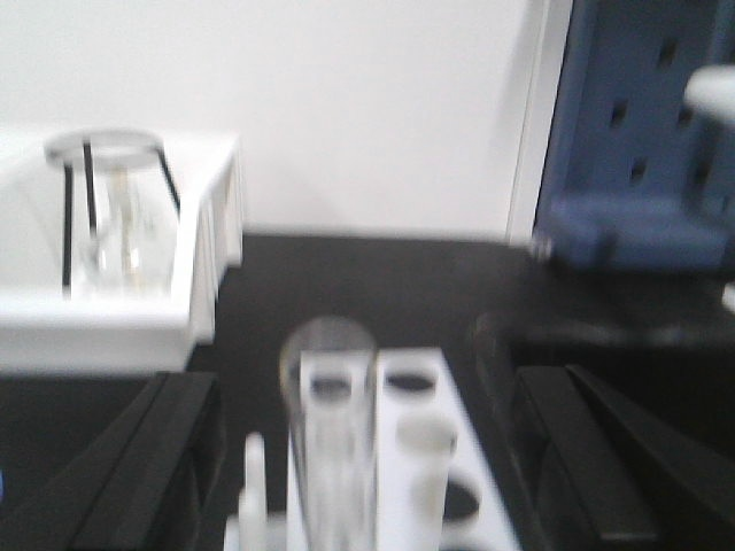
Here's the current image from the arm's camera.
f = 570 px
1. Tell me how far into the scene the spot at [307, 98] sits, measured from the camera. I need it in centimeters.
59.5
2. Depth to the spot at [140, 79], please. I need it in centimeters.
58.5
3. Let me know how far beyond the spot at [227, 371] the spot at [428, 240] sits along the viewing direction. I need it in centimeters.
23.2
